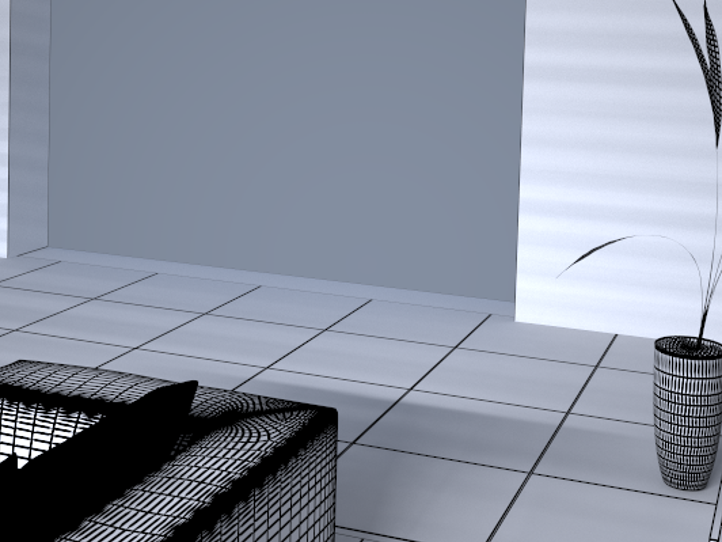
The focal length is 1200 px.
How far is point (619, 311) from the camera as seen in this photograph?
5.49m

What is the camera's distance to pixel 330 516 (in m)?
2.84

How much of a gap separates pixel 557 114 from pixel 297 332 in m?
1.52

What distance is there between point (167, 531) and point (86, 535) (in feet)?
0.45

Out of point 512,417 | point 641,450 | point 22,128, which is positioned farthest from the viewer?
point 22,128

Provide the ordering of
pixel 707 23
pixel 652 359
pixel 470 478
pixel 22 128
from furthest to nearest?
pixel 22 128 → pixel 652 359 → pixel 470 478 → pixel 707 23

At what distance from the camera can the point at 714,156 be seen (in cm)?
520

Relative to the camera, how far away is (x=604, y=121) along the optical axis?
17.5 ft

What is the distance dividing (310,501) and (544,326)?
305 centimetres

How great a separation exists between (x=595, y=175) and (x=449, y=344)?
100cm

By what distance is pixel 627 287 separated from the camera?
5.45 m

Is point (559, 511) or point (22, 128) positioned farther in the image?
point (22, 128)

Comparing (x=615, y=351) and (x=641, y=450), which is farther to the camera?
(x=615, y=351)

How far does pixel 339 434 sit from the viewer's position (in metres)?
4.22

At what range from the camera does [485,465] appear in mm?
3989

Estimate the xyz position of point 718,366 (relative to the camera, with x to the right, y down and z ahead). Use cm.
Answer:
(108, 28, 369)

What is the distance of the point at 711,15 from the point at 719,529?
3132 mm

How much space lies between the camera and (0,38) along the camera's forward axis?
21.0 ft

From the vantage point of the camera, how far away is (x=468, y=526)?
3.55 m

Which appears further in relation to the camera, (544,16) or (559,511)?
(544,16)

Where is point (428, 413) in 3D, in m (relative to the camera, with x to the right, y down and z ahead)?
(0.24, 0.50, 4.44)

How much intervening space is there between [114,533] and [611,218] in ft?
12.0

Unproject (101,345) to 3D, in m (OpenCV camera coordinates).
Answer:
(-1.09, 0.30, 5.13)
